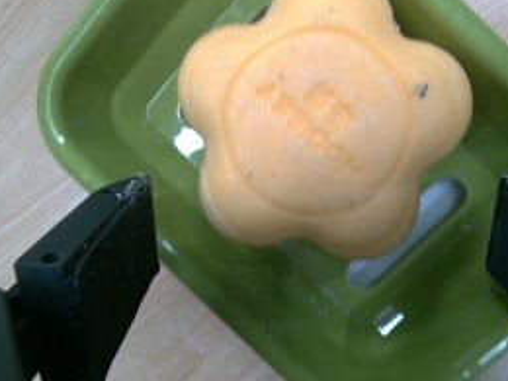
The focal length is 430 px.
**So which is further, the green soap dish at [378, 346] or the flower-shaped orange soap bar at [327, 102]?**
The green soap dish is further.

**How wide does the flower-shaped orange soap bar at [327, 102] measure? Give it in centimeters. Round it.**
About 5 centimeters, judging by the image.

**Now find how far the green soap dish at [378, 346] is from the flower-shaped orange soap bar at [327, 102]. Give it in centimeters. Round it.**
About 8 centimeters, straight-line.

